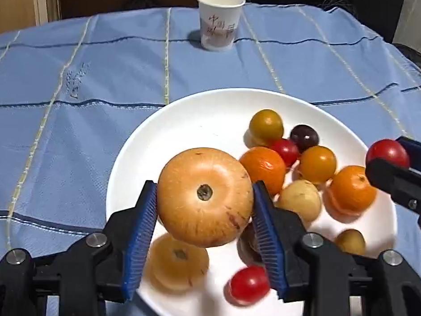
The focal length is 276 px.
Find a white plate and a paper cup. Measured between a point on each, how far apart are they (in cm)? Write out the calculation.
White plate: at (207, 112), depth ~ 29.2 cm
Paper cup: at (220, 26), depth ~ 39.5 cm
Offset in the image plane ~ 13.4 cm
Depth offset = 39.5 - 29.2 = 10.3 cm
Total distance = sqrt(offset in the image plane**2 + depth offset**2) = sqrt(13.4**2 + 10.3**2) = 16.9 cm
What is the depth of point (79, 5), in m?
1.05
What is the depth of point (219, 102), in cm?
29.8
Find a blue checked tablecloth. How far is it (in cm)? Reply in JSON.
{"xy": [28, 117], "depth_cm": 30.0}
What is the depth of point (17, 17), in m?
0.95
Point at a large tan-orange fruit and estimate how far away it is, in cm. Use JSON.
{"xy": [204, 197], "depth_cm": 10.2}
